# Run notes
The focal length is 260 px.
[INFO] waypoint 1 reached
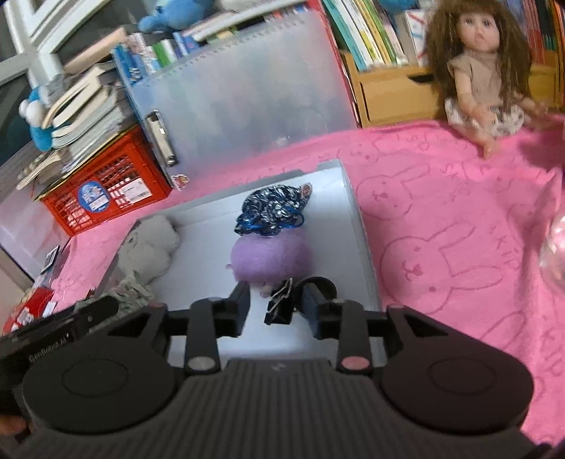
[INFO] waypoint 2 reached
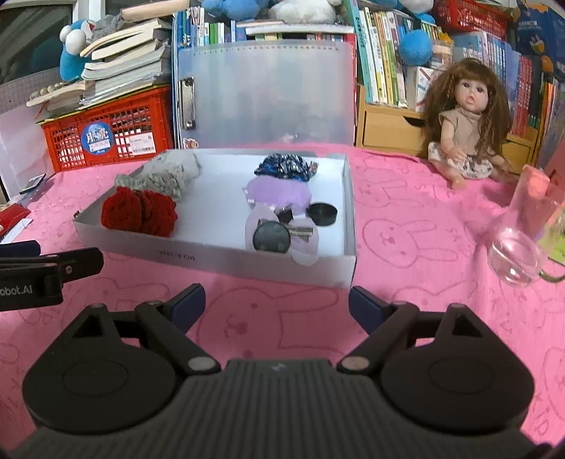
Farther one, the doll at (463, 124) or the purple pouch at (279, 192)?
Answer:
The farther one is the doll.
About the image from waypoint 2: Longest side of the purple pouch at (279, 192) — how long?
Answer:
around 72 millimetres
